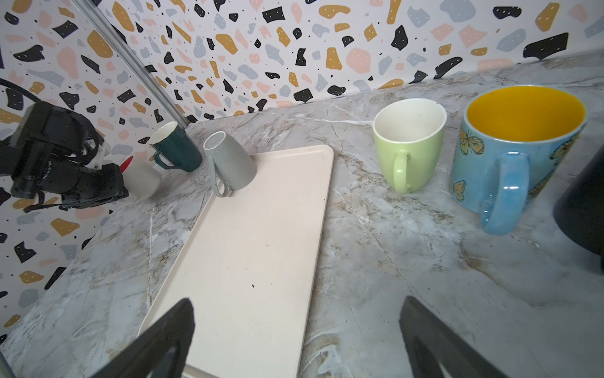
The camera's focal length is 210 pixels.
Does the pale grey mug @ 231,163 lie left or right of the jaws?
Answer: I'm going with left.
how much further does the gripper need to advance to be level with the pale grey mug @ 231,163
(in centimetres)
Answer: Still 33.6 cm.
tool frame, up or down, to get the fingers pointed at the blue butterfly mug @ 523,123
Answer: The gripper should go up.
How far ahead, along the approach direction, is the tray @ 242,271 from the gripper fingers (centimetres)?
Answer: About 18.5 cm, forward only.
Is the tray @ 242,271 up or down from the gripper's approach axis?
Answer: For pointing at the tray @ 242,271, the required vertical shift in the gripper frame is down.
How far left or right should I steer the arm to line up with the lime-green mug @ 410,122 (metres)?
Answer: 0.155 m to the right, approximately.
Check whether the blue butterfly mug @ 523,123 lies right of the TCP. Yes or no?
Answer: yes
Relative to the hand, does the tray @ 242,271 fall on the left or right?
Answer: Looks like left.
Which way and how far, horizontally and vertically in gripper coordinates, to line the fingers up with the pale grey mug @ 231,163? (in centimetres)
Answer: It's 13.5 cm to the left and 6.0 cm down.
